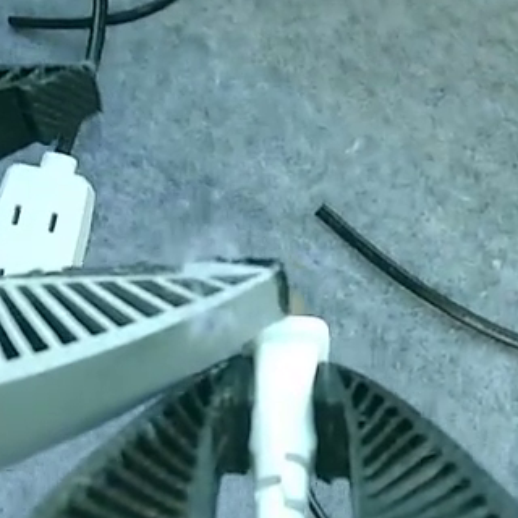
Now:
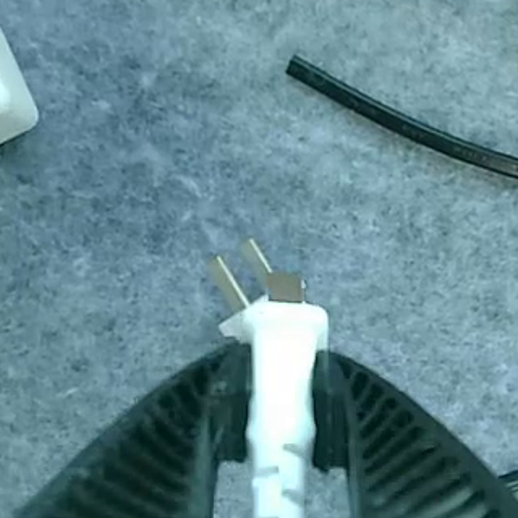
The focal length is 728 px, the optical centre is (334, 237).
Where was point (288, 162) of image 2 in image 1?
[303, 275]
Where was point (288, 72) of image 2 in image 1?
[317, 213]
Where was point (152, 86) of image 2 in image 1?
[219, 200]
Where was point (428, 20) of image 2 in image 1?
[419, 202]
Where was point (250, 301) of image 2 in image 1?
hidden
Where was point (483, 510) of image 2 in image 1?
on the gripper
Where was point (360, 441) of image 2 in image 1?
on the gripper
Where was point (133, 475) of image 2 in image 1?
on the gripper
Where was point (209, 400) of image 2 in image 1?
on the gripper
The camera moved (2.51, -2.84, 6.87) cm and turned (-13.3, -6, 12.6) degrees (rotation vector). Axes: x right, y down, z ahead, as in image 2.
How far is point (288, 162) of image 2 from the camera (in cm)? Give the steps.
Same point in image 1: (303, 275)
Lens distortion: small
Without the rotation = (303, 275) rotated by (13.3, 6, -12.6) degrees = (370, 103)
Disparity in x = 370 − 288 = 82 px
Pixels from centre = 370 − 334 = 36 px
Depth = (focal length × move right − pixels from centre × move ahead) / disparity = (728 × 2.51 − 36 × 6.87) / 82 = (1827.28 − 247.32) / 82 = 1579.96 / 82 = 19.3 cm
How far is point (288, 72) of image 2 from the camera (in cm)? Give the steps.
Same point in image 1: (317, 213)
Lens distortion: small
Without the rotation = (317, 213) rotated by (13.3, 6, -12.6) degrees = (370, 36)
Disparity in x = 370 − 288 = 82 px
Pixels from centre = 370 − 334 = 36 px
Depth = (focal length × move right − pixels from centre × move ahead) / disparity = (728 × 2.51 − 36 × 6.87) / 82 = (1827.28 − 247.32) / 82 = 1579.96 / 82 = 19.3 cm
